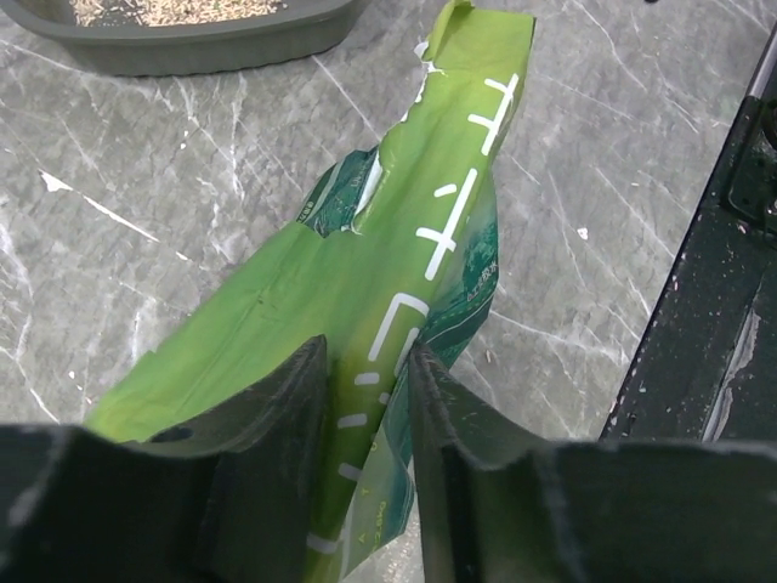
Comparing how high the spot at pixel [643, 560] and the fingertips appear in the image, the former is lower.
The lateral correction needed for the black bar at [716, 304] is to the right.
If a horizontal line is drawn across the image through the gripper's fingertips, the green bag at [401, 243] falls above it.
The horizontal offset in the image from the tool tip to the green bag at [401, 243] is 0.010 m to the right.
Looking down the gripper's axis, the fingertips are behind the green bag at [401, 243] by 0.026 m.
